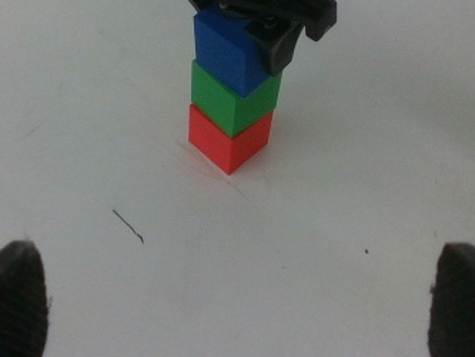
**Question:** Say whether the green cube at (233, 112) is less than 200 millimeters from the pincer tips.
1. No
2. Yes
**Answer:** 1

